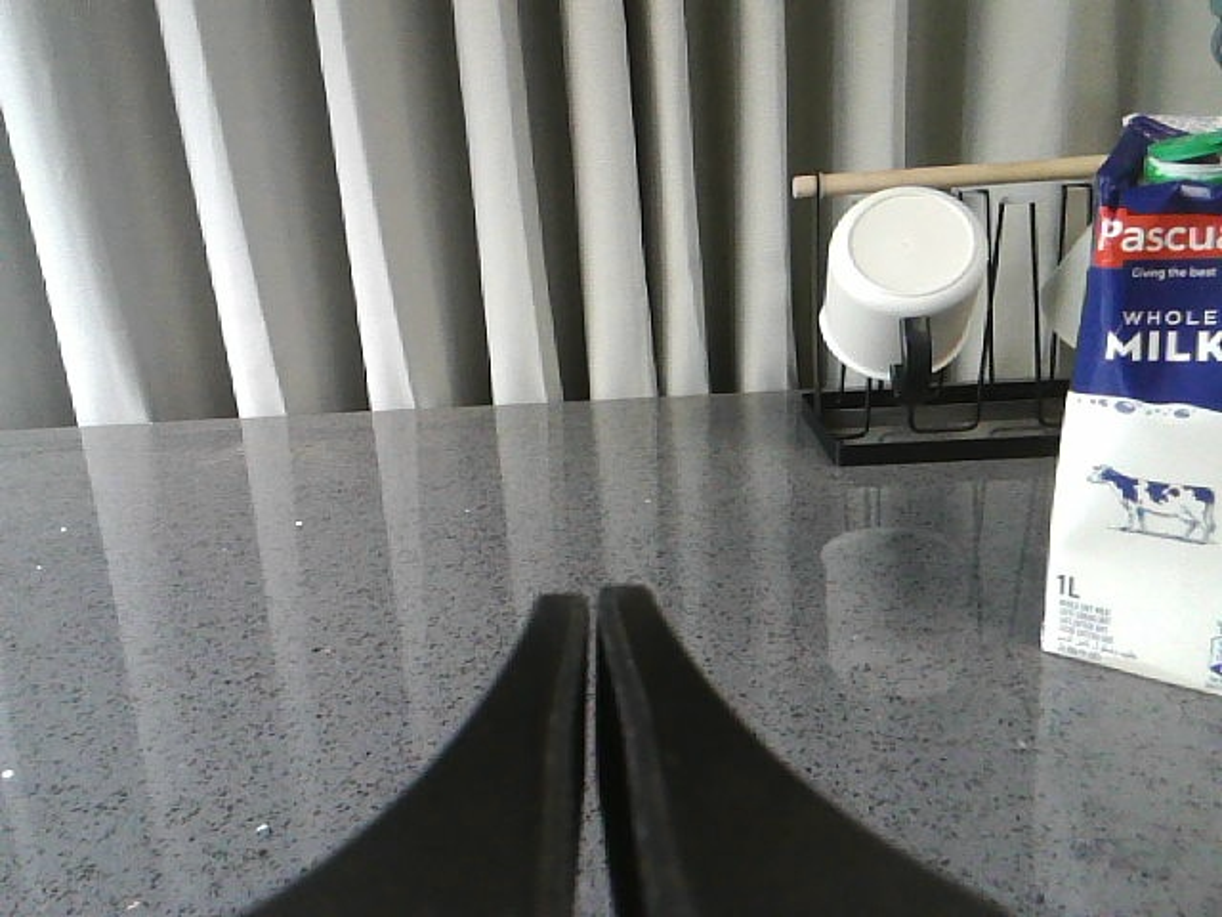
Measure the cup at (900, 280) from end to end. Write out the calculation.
Actual size ≈ 11.9 cm
Endpoints: (869, 376), (931, 189)
Size in the image = sqrt((931 - 869)^2 + (376 - 189)^2) = 197 px
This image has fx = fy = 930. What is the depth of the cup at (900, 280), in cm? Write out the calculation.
Distance from the camera = focal length * actual size / size in the image = 930 * 11.9 / 197 = 56.2 cm
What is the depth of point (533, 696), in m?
0.086
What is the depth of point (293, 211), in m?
0.793
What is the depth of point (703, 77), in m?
0.752
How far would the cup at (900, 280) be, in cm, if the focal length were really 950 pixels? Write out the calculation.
Distance from the camera = focal length * actual size / size in the image = 950 * 11.9 / 197 = 57.4 cm
